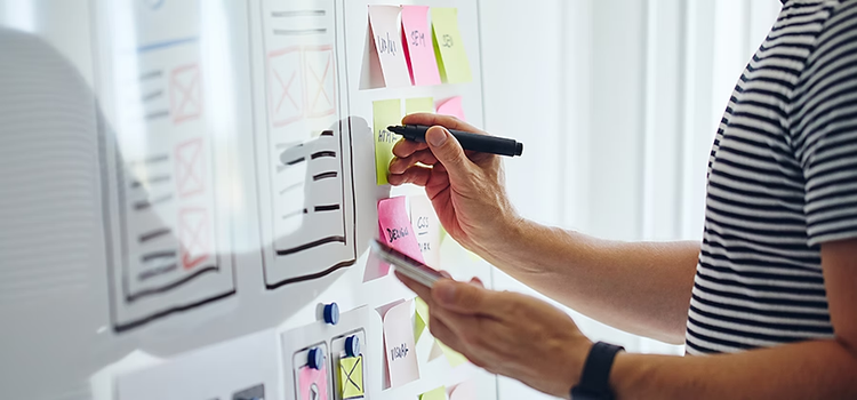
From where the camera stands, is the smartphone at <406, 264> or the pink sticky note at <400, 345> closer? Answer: the smartphone
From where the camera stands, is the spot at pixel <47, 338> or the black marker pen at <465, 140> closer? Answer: the spot at pixel <47, 338>
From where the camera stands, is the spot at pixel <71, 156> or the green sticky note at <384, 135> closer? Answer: the spot at pixel <71, 156>
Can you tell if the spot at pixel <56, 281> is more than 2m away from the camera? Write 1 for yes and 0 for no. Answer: 0
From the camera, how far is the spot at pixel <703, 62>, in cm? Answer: 144.0cm
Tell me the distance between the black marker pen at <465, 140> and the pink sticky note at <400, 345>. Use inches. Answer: 8.2in
